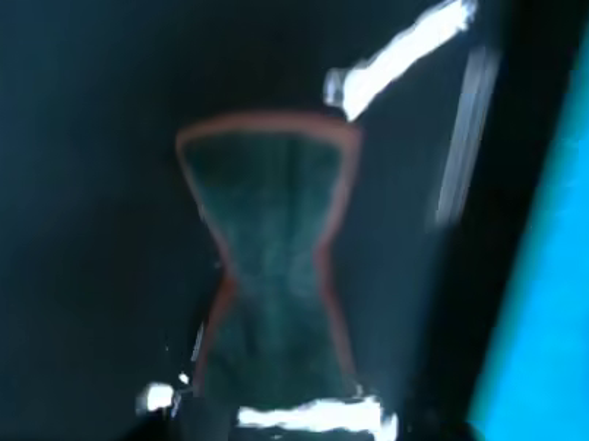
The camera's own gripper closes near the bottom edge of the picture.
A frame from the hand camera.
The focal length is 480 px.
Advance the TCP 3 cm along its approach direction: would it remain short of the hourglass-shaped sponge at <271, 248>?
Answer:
yes
